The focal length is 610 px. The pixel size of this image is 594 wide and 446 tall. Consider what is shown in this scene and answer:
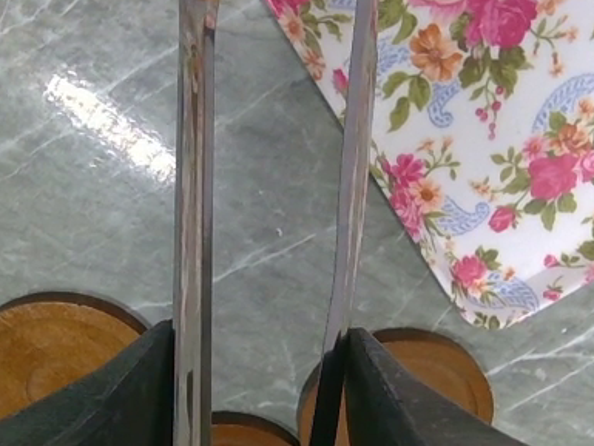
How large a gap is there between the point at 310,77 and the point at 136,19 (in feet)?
0.26

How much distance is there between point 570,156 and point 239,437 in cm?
22.4

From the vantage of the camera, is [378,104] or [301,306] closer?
[378,104]

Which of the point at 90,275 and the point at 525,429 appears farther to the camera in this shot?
the point at 525,429

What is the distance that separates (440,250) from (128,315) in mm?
160

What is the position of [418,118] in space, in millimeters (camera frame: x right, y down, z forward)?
(56, -48, 280)

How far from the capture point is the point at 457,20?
0.874ft

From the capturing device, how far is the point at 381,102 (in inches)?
10.87

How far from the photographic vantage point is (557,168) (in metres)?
0.29

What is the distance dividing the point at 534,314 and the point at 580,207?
0.206ft

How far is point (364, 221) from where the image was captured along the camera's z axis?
298 millimetres

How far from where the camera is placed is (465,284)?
311mm

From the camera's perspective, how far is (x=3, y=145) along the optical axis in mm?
271

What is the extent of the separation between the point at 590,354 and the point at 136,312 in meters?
0.25

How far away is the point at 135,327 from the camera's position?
299mm

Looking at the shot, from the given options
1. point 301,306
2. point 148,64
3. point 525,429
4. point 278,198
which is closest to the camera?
point 148,64

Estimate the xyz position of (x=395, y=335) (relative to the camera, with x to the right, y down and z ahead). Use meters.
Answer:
(0.052, 0.059, 0.315)

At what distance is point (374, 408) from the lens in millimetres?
94

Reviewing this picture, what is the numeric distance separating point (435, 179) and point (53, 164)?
17.8cm

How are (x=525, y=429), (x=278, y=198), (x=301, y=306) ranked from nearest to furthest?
(x=278, y=198) < (x=301, y=306) < (x=525, y=429)

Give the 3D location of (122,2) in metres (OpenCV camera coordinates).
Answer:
(-0.073, -0.091, 0.255)

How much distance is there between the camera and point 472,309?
0.31 m

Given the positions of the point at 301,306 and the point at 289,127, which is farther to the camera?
the point at 301,306
